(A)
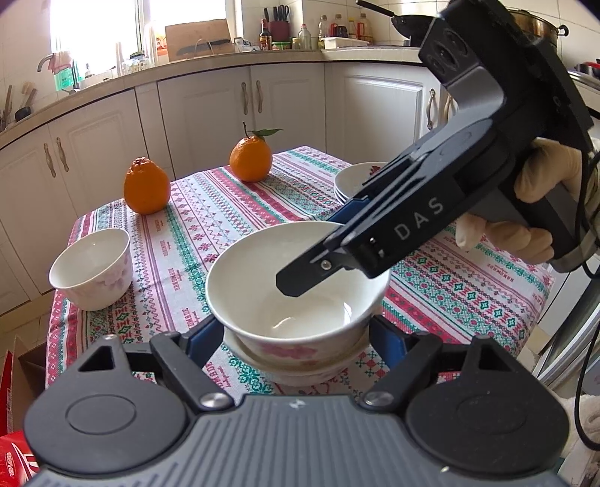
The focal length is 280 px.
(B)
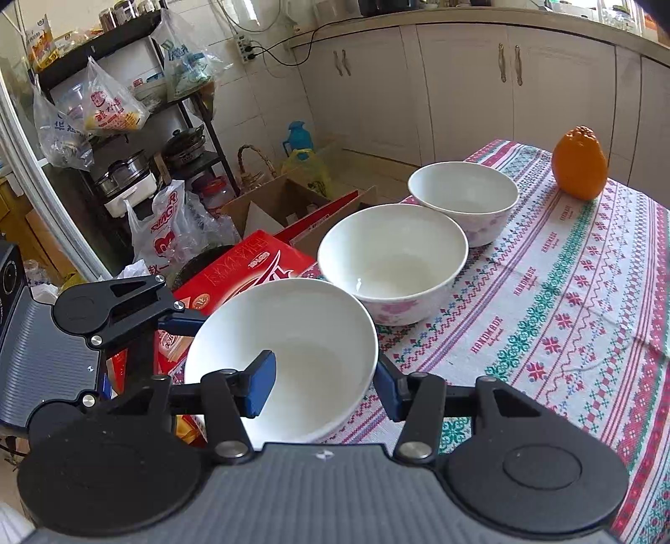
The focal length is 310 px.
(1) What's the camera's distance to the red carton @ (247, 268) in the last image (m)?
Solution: I'd estimate 0.581 m.
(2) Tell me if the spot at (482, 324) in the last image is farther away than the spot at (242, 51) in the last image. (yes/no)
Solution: no
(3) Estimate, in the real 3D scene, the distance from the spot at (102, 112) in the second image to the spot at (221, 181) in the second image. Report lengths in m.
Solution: Close to 0.654 m.
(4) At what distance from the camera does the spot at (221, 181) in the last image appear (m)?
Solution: It's about 1.322 m away.
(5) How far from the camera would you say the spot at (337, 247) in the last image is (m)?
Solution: About 0.254 m from the camera.
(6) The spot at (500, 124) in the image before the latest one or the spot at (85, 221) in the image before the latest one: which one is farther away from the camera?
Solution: That's the spot at (85, 221) in the image before the latest one.
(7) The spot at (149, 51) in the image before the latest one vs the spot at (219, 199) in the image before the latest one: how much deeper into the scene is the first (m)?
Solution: My estimate is 0.563 m.
